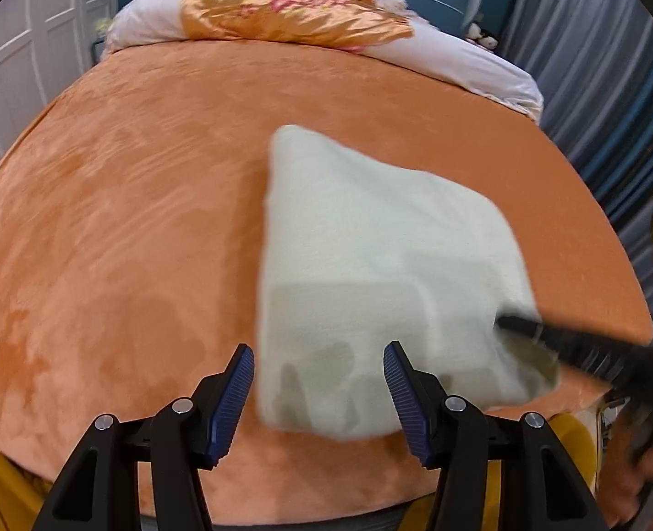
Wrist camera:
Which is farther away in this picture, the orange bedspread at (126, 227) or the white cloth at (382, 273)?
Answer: the orange bedspread
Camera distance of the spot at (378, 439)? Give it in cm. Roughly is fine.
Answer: 18 centimetres
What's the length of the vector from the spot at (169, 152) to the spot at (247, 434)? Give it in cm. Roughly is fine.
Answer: 33 centimetres
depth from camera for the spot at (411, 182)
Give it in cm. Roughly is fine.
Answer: 26 centimetres
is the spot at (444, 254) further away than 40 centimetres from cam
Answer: nope
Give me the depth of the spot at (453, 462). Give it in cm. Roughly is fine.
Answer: 5 centimetres
